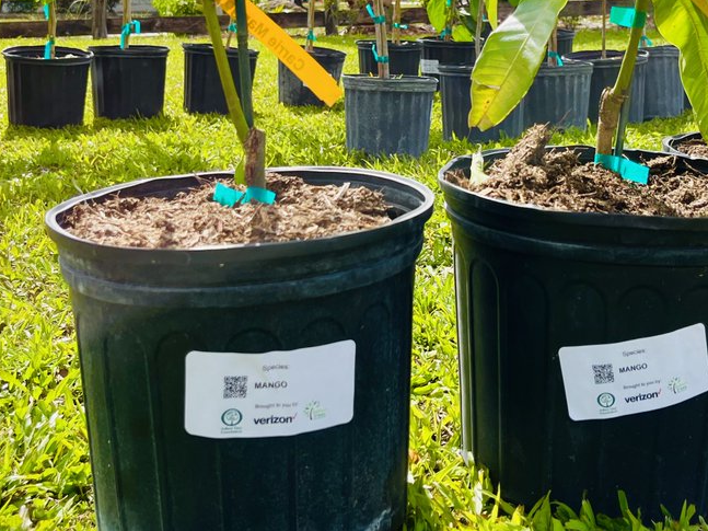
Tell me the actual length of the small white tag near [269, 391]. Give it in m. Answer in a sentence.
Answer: The actual length of the small white tag near [269, 391] is close to 0.125 m.
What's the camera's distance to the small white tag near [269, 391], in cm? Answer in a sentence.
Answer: The z-distance from the camera to the small white tag near [269, 391] is 89.7 cm.
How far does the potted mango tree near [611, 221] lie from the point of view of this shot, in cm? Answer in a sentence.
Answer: In this image, the depth of the potted mango tree near [611, 221] is roughly 96.1 cm.
